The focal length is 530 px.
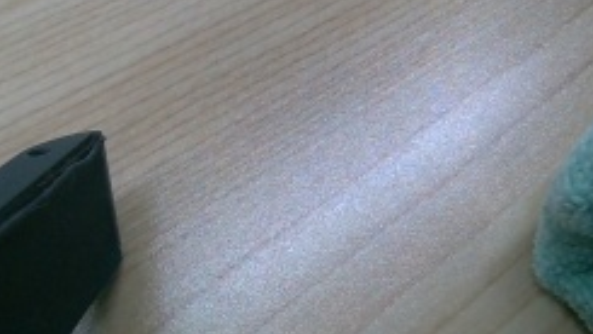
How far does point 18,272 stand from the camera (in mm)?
66

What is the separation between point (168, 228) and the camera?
100 mm

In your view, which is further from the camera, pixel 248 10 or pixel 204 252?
pixel 248 10

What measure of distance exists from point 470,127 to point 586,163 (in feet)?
0.12

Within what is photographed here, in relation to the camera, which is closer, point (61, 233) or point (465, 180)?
point (61, 233)

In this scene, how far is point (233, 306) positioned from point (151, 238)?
20 mm

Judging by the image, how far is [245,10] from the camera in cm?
12.0

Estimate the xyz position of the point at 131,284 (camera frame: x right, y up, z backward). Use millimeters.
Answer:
(-29, -21, -96)

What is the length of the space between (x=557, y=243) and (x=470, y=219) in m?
0.02

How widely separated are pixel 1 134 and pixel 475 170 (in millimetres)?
95

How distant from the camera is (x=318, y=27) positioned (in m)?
0.12

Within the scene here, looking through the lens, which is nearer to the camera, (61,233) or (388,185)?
(61,233)

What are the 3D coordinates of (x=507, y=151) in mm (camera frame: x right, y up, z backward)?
(43, 3, -104)

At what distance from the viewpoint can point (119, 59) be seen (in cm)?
11.6

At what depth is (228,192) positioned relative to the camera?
103mm

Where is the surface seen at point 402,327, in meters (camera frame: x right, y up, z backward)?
(0.019, -0.028, -0.091)

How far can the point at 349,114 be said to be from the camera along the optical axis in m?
0.11

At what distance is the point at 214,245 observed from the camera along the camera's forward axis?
0.10 m

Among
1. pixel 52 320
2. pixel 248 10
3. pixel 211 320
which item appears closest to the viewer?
pixel 52 320

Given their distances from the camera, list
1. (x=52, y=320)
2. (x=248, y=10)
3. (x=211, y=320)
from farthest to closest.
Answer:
(x=248, y=10)
(x=211, y=320)
(x=52, y=320)

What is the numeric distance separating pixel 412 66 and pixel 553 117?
0.102ft

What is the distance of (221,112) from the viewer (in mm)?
110
